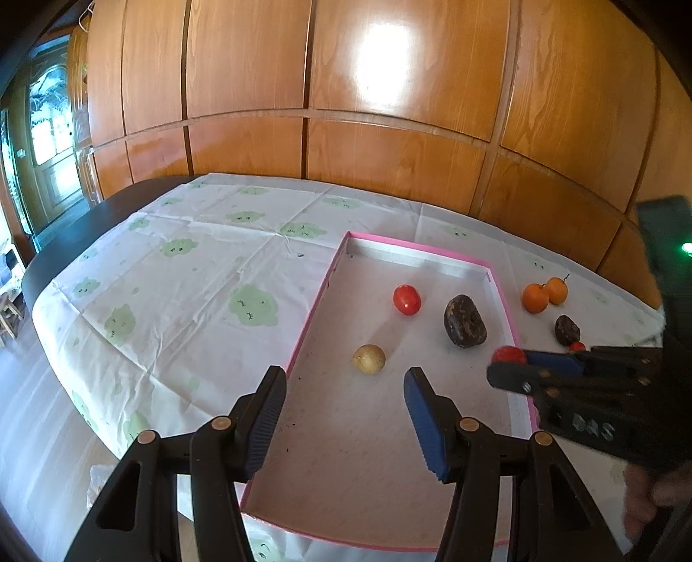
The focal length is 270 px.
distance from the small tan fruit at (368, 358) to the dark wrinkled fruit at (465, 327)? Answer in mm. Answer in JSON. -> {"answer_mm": 91}
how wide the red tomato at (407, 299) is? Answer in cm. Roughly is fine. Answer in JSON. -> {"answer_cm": 3}
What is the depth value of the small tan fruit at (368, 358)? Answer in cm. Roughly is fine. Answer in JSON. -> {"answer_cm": 19}
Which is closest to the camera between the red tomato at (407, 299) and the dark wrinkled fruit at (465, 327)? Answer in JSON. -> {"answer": "dark wrinkled fruit"}
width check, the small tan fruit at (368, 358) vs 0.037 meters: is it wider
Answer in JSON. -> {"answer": false}
